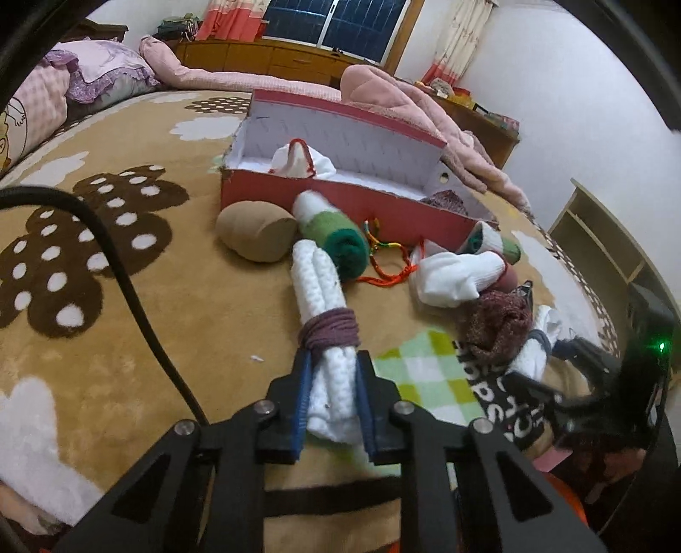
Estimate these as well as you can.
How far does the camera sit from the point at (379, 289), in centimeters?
18.9
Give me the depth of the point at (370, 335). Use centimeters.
15.8
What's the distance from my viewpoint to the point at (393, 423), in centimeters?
7.3
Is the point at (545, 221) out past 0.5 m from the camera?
Yes.
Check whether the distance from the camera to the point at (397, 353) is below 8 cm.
No.
